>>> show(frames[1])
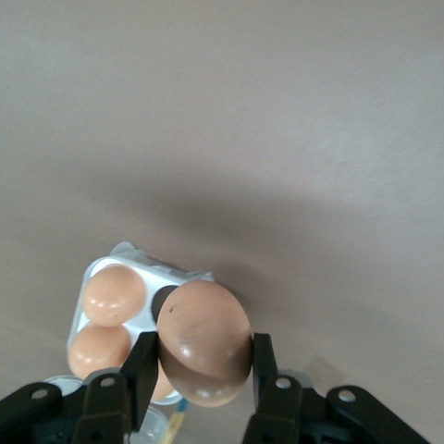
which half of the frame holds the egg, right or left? left
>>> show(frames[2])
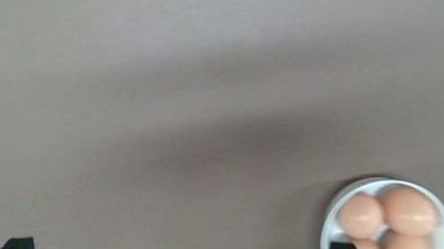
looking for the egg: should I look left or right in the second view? right
